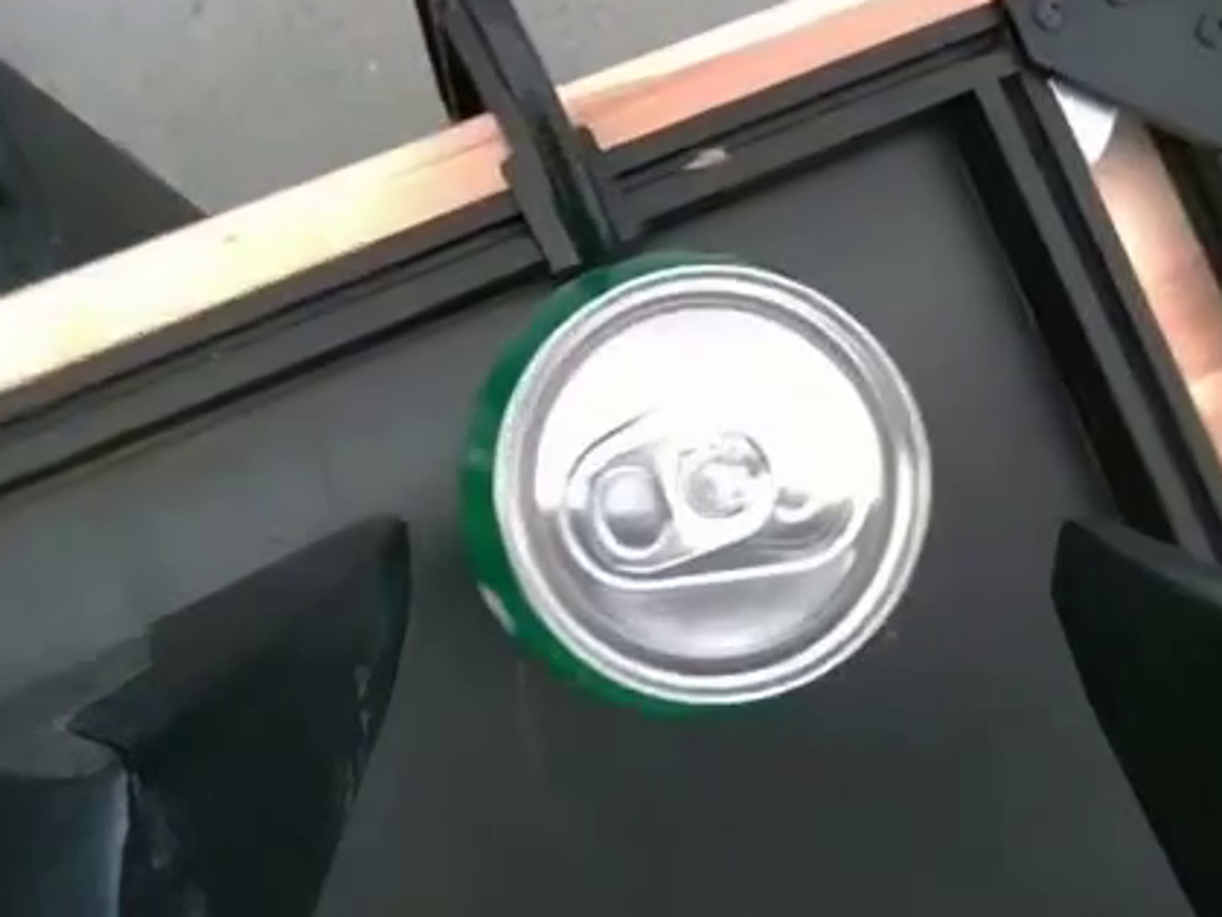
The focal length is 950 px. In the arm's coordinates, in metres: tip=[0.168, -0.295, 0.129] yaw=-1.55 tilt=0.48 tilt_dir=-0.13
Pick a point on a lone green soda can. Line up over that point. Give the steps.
Lone green soda can: at (702, 487)
Spot straight below the gripper: (724, 558)
Error right in the picture ~ -0.002 m
Error up in the picture ~ 0.009 m
Picture right, in the arm's axes = (cos(yaw), sin(yaw)) = (cos(-1.55), sin(-1.55)) = (0.021, -1.000)
Picture up, in the arm's axes = (-sin(yaw), cos(yaw)) = (1.000, 0.021)
Move = error right * picture right + error up * picture up = -0.002 * (0.021, -1.000) + 0.009 * (1.000, 0.021) = (0.009, 0.002) m
Target = tip + move = (0.168, -0.295) + (0.009, 0.002) = (0.177, -0.293) m
Length of the move = sqrt(0.009**2 + 0.002**2) = 0.009 m
Lined up to begin with (within 0.02 m)? 0.009 < 0.02, so yes
